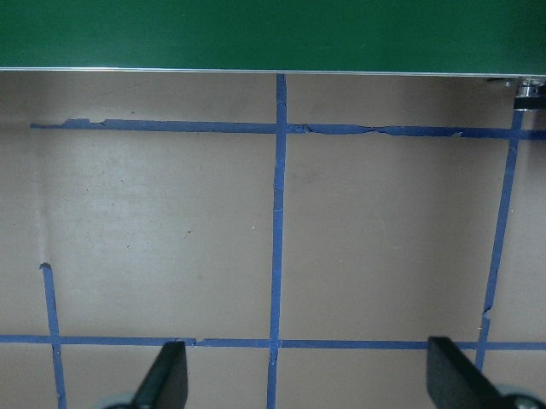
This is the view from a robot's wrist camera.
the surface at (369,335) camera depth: 0.451 metres
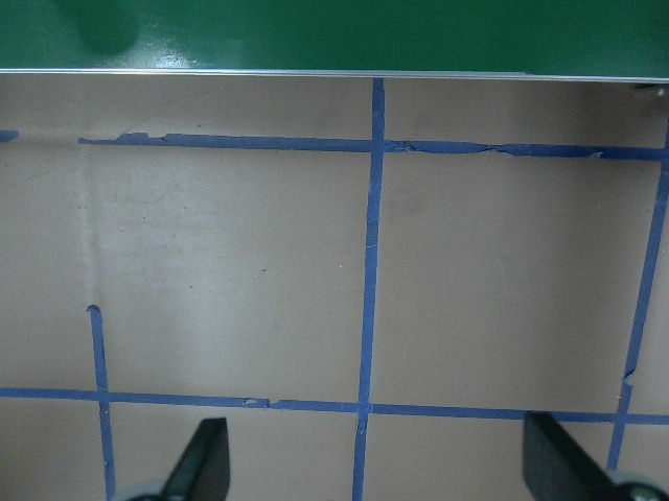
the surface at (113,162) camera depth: 0.410 metres
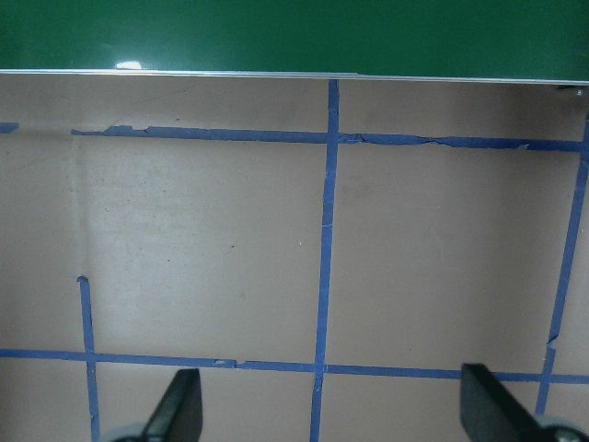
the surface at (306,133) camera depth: 0.405 metres
